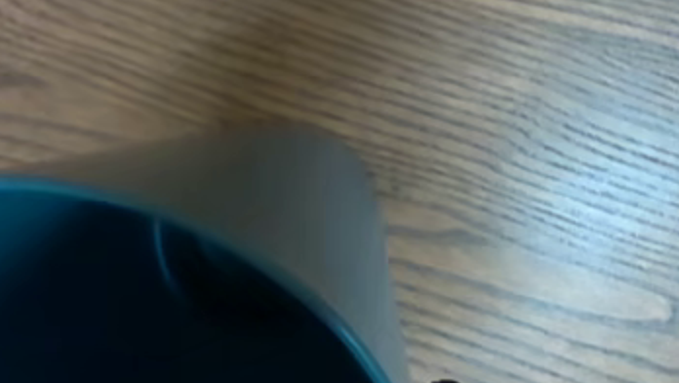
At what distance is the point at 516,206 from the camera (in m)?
0.231

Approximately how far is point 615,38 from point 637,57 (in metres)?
0.011

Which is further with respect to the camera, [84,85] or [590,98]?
[84,85]

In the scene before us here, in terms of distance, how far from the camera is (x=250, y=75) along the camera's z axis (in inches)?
9.60

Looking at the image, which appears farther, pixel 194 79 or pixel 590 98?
pixel 194 79

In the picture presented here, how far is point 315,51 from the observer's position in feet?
0.783

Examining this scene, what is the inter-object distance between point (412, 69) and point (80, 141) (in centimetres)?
13.1

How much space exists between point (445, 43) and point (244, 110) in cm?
7.9

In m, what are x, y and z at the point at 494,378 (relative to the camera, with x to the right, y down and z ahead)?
(0.059, 0.071, 0.238)

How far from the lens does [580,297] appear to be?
0.229 m

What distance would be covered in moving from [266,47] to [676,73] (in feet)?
0.498

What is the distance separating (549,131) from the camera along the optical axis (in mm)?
226

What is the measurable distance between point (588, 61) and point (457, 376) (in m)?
0.128

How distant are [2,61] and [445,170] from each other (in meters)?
0.176

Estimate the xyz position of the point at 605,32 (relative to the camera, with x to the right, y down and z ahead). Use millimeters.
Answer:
(97, -58, 219)

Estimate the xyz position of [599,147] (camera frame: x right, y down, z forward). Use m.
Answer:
(0.096, -0.016, 0.223)

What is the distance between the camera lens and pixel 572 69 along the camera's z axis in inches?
8.76

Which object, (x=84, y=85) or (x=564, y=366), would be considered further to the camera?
(x=84, y=85)

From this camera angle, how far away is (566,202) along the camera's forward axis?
0.227 meters

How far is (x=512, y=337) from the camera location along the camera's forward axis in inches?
9.26

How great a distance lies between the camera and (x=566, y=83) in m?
0.223
